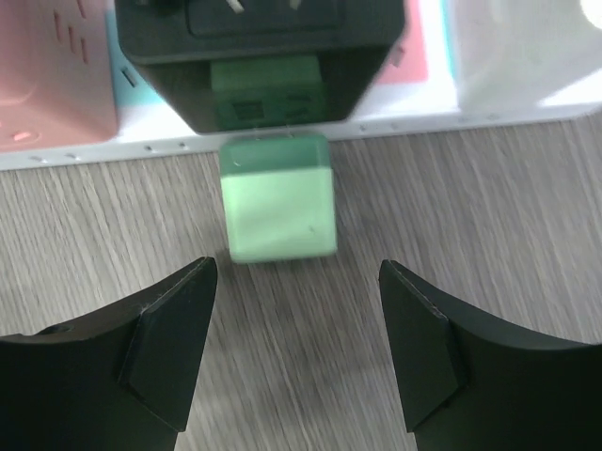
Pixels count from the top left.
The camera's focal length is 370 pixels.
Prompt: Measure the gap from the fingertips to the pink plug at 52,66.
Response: Roughly 10 cm

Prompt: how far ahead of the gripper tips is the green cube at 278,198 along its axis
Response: Roughly 1 cm

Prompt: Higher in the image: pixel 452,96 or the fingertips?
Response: Pixel 452,96

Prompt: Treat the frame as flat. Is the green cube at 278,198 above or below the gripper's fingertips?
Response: Above

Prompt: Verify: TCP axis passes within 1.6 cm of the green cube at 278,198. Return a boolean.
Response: False

